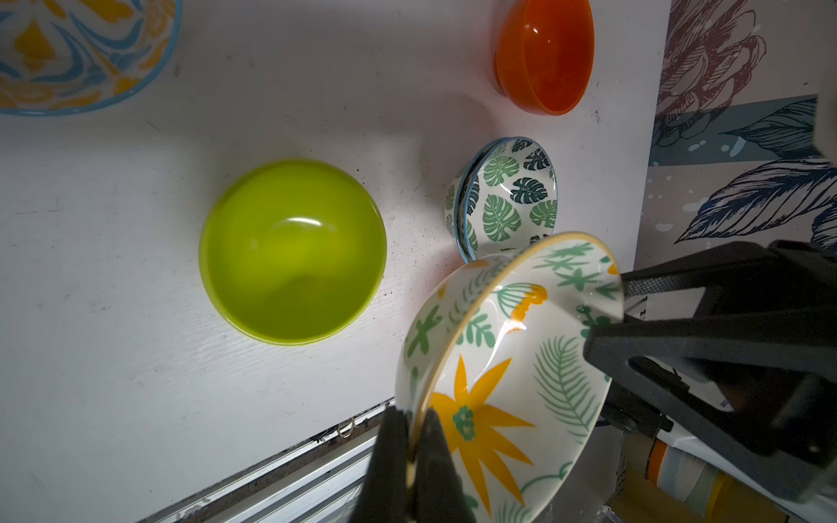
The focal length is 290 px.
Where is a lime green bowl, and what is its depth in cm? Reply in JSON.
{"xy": [294, 236], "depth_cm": 22.3}
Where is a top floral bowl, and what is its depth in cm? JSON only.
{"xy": [83, 51], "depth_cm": 15.4}
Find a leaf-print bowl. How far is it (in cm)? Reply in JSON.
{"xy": [492, 364], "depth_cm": 15.5}
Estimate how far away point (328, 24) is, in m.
0.218
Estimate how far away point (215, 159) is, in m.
0.198
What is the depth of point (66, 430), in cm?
18.3
